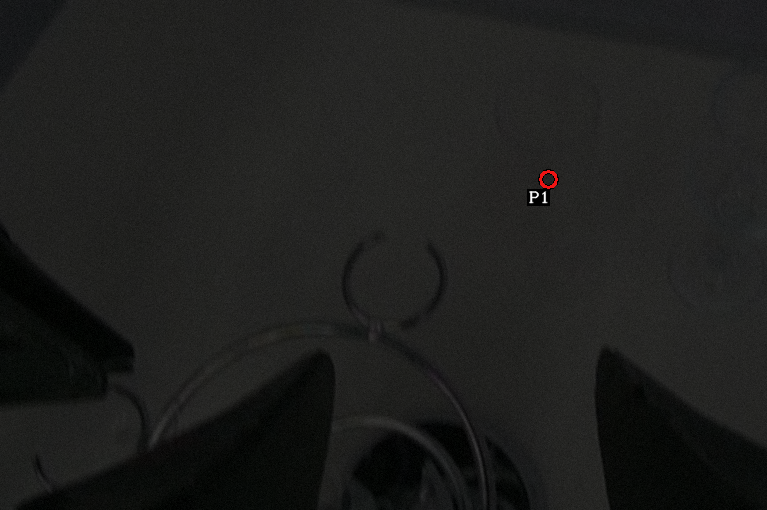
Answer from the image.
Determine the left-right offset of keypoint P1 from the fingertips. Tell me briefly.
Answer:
Around 41mm right.
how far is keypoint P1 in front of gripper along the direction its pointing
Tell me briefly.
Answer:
207mm.
